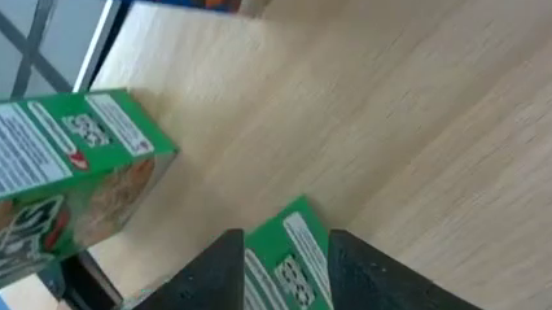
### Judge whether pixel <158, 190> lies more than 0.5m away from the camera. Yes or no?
no

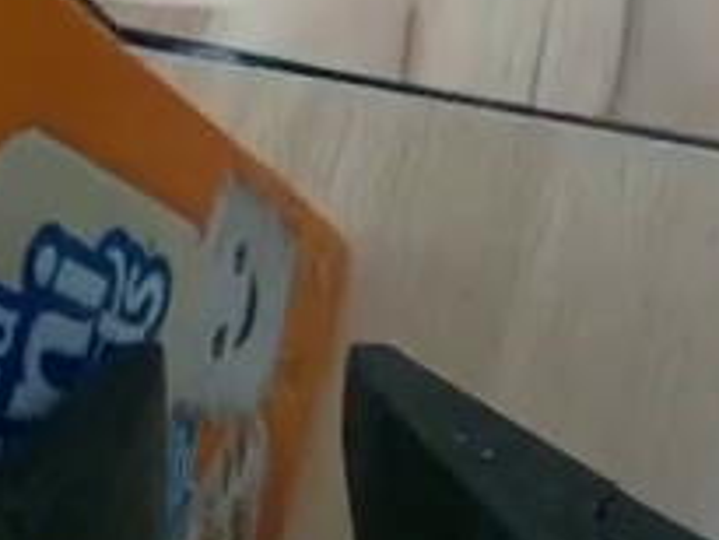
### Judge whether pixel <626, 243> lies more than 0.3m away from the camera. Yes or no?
no

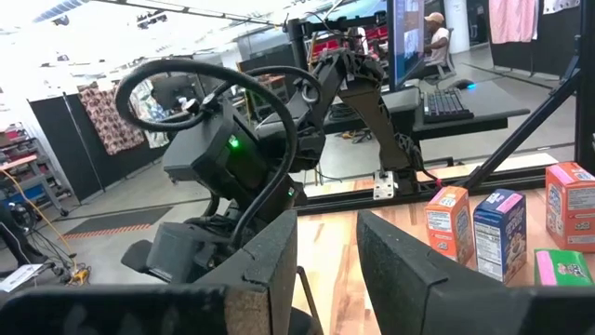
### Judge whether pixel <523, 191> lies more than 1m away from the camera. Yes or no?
no

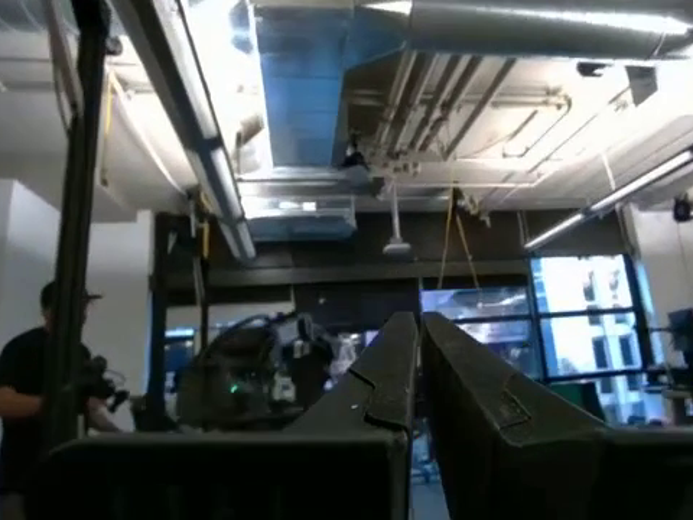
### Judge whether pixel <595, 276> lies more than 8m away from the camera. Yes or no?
no

